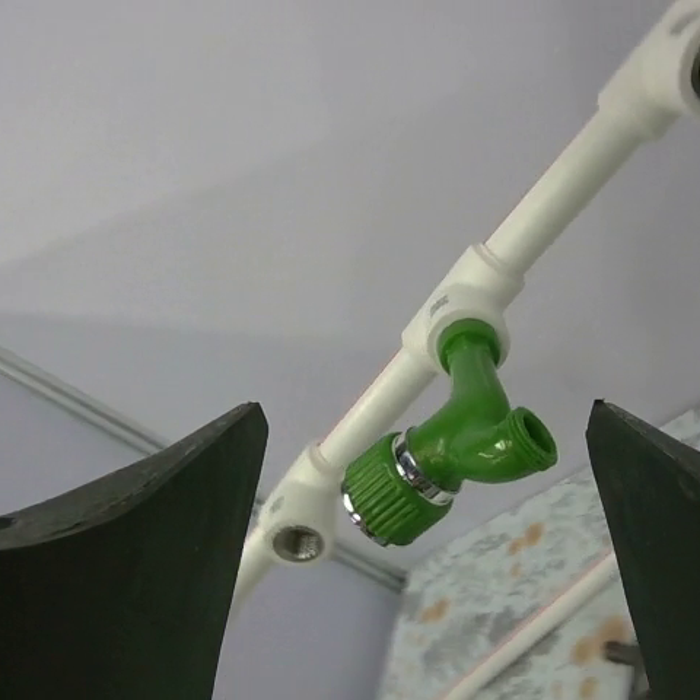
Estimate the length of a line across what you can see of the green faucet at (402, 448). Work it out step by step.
Physical size ≈ 6.8 cm
Opposite edges: (342, 481), (505, 393)
Size in pixels = √((505 − 342)² + (481 − 393)²) = 185 px
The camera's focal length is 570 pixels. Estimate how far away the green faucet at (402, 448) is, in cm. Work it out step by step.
Distance from the camera = focal length × physical size / size in pixels = 570 × 6.8 / 185 = 21.0 cm
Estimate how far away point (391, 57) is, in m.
0.501
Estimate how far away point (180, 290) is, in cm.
73.2
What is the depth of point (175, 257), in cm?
69.8
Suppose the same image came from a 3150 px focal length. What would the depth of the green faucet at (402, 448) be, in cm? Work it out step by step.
Distance from the camera = focal length × physical size / size in pixels = 3150 × 6.8 / 185 = 115.8 cm
